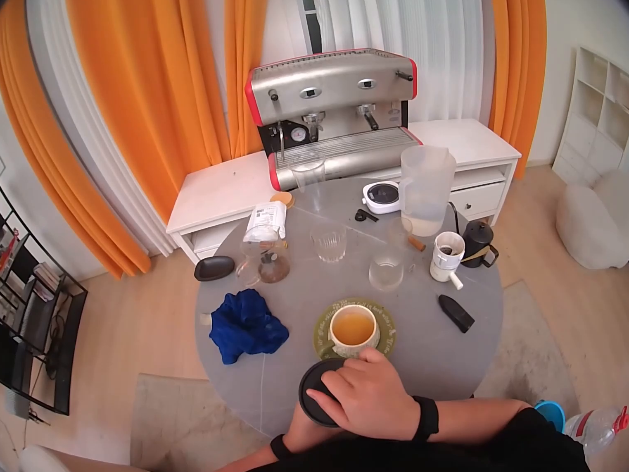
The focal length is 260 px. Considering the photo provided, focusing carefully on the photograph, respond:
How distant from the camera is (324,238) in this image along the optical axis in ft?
2.152

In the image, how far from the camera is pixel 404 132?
967 mm

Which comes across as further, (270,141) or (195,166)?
(195,166)

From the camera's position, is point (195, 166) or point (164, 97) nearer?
point (164, 97)

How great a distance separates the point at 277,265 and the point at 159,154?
2.932 feet

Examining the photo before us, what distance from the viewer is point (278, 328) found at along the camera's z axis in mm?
519

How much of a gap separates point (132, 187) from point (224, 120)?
640mm

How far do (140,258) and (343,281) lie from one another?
162.3 centimetres

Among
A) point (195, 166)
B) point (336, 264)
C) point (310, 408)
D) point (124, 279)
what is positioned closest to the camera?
point (310, 408)

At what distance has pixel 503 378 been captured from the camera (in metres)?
0.756

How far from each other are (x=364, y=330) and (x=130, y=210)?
150.7 cm

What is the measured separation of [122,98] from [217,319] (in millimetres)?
1090

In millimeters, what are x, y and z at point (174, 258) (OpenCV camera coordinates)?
(-1013, 153, 1643)

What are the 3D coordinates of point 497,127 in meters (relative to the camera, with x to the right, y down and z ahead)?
(1.135, -0.686, 1.184)

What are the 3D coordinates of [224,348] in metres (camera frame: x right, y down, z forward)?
(-0.186, 0.231, 0.467)

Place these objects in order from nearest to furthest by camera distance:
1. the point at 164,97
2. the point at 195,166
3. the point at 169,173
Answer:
the point at 164,97 → the point at 169,173 → the point at 195,166

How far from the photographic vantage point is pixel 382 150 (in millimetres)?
921

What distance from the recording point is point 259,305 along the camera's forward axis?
0.536 m

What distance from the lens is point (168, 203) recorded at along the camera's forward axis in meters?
1.221

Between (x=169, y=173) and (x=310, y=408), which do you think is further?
(x=169, y=173)

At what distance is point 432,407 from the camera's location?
0.224 metres

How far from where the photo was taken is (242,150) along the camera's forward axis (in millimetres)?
1277

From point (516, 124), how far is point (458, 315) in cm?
151.4
